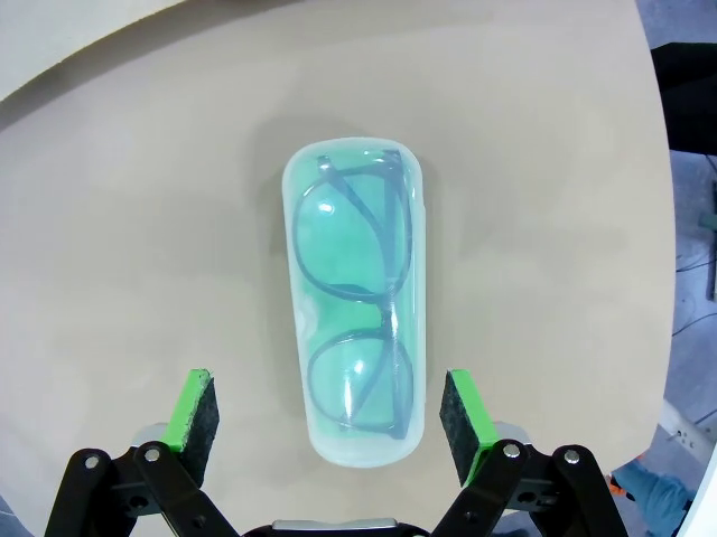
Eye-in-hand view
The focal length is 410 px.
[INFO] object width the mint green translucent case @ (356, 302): 6.1 cm
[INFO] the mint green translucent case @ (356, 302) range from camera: 17.7 cm
